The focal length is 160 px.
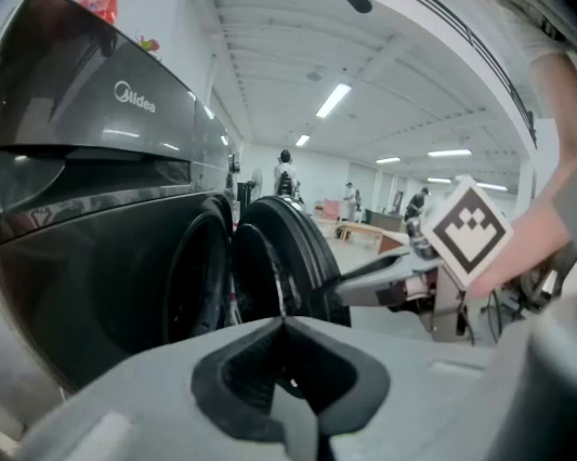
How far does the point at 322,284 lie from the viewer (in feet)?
0.614

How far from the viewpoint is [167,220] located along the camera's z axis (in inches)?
5.62

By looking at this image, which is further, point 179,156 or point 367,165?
point 367,165

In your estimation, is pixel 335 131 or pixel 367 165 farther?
pixel 367 165

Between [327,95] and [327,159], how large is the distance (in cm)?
258.7

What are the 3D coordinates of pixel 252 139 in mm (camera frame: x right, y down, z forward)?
(-1045, -2794, 4531)

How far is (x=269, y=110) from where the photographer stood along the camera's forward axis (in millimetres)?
3156

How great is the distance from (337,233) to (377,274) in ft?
11.680

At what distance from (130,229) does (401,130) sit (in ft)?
14.305

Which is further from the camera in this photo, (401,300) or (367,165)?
(367,165)

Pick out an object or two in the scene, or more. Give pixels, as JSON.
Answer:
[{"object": "door", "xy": [288, 254]}]

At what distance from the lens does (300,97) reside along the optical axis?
2558mm

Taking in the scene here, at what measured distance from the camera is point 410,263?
0.149 m

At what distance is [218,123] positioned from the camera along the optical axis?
25.1 centimetres

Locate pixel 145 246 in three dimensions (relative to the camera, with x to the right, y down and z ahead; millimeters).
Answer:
(-126, 13, 113)

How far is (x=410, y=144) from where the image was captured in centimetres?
332.7

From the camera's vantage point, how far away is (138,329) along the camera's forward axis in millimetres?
101

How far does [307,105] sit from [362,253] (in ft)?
9.831
